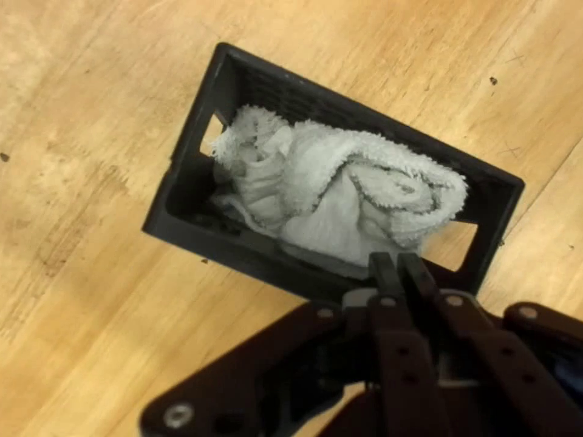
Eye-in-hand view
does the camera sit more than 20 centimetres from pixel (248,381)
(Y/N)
N.
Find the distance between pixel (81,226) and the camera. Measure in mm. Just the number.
303
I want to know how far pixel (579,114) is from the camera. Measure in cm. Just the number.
30.9
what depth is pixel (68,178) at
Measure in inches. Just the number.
11.8
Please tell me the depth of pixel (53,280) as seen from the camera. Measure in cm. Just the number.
30.5
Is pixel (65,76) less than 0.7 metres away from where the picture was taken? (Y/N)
Y.
